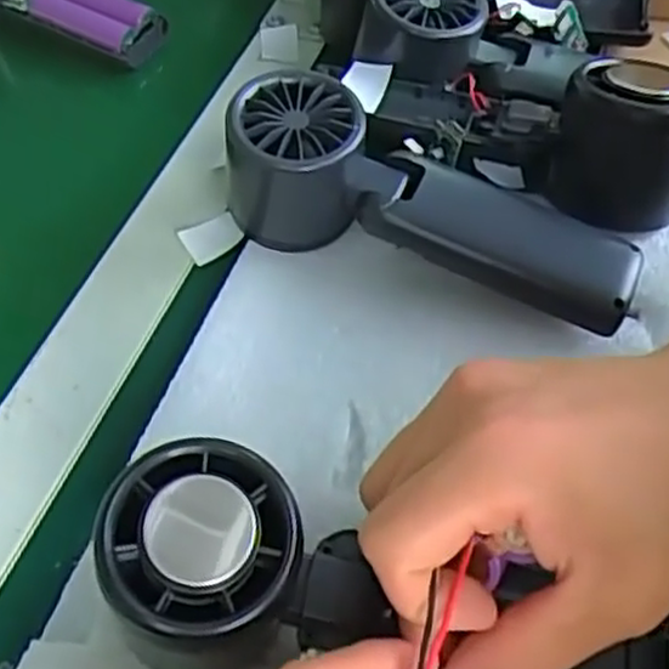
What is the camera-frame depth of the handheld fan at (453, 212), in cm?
33.9
